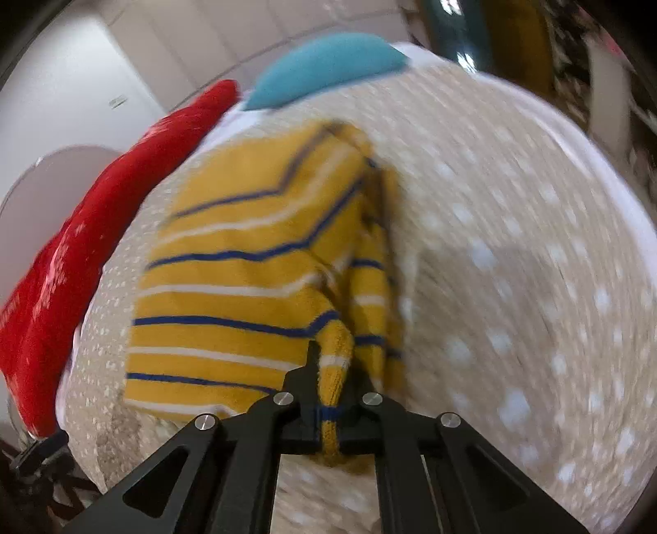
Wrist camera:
Input: From this vantage point, how far off is pixel (355, 115)?
Output: 320 millimeters.
Input: From the viewpoint of this shot, is pixel (391, 140) under 130 millimeters away?
Output: Nope.
Input: Does pixel (395, 162) fall at a range of less than 92 millimeters from the camera?
Output: Nope.
